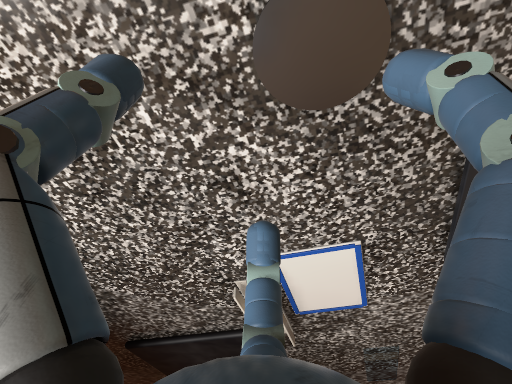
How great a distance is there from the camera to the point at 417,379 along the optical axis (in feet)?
0.16

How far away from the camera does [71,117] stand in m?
0.08

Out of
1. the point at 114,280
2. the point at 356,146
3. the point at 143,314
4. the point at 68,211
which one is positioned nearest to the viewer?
the point at 356,146

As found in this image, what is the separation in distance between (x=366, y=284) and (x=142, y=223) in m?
0.33

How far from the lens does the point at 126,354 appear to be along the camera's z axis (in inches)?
27.24

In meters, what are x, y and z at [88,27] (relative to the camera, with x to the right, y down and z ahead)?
(-0.121, -0.118, 0.229)

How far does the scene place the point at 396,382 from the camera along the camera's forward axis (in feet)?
2.66

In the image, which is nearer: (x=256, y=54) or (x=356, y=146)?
(x=256, y=54)

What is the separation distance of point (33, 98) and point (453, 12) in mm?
258

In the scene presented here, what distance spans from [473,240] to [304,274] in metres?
0.41

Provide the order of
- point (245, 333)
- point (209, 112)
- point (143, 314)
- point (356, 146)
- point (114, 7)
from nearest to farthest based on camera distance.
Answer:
point (245, 333) < point (114, 7) < point (209, 112) < point (356, 146) < point (143, 314)

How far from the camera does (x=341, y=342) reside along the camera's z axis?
2.070ft

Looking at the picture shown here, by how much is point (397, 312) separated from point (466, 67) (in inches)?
21.29

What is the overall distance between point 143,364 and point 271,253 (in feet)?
2.41

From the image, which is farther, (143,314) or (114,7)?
(143,314)

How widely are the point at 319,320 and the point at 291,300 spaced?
0.10 m

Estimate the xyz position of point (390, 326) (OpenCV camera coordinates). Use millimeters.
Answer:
(243, 243, 576)

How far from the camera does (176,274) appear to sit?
461 mm

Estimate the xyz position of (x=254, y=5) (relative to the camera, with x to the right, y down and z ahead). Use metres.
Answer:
(-0.001, -0.128, 0.218)

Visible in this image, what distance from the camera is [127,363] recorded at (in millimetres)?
733

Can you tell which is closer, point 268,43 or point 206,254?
point 268,43

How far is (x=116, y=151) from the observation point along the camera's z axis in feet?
1.01

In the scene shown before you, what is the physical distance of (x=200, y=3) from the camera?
0.714ft
